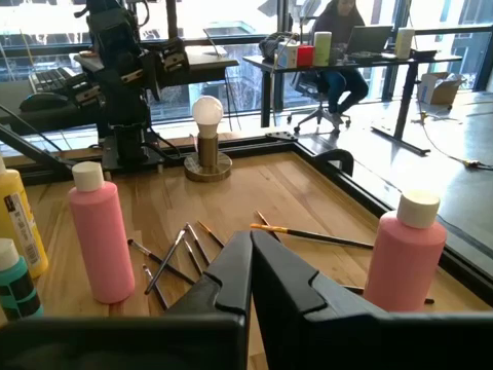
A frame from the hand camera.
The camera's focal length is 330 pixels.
Q: Is the target, the tall pink bottle at [95, 201], left or right of where the fingers are?
A: left
Q: Would the tall pink bottle at [95, 201] remain out ahead of the end effector after it moves 9 cm forward?
A: yes
Q: Sideways adjustment for the white cap at [418, 201]?
A: right: 13.6 cm
Q: Please tell me the depth of the white cap at [418, 201] as seen from the camera.
A: approximately 24.9 cm
